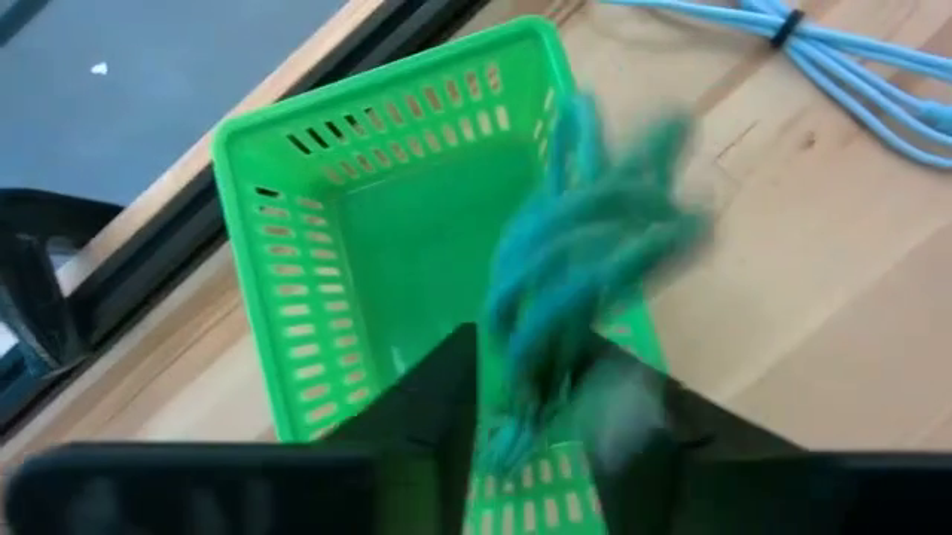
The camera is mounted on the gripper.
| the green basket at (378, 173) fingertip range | 0.12 m |
